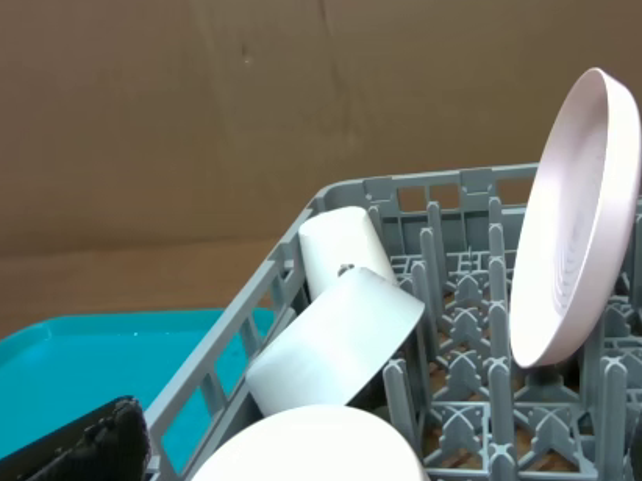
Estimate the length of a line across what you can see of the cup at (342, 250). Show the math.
Actual span ≈ 6.0 cm
Endpoints: (304, 258), (380, 243)
Span in pixels = sqrt((380 - 304)^2 + (258 - 243)^2) = 77 px
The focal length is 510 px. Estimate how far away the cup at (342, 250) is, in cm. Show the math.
Distance = focal length * actual span / span in pixels = 510 * 6.0 / 77 = 39.7 cm
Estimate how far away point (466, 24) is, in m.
0.535
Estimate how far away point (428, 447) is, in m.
0.308
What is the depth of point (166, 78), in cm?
61.4
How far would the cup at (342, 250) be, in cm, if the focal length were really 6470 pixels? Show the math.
Distance = focal length * actual span / span in pixels = 6470 * 6.0 / 77 = 504.2 cm
